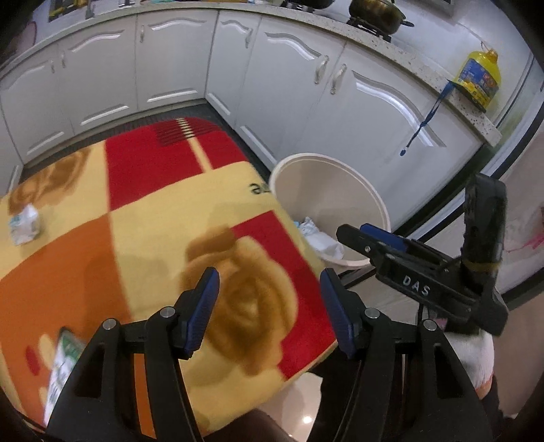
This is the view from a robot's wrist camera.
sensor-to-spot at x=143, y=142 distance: 0.251 metres
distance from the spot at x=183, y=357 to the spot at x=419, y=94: 0.583 metres
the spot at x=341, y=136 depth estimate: 0.573 metres
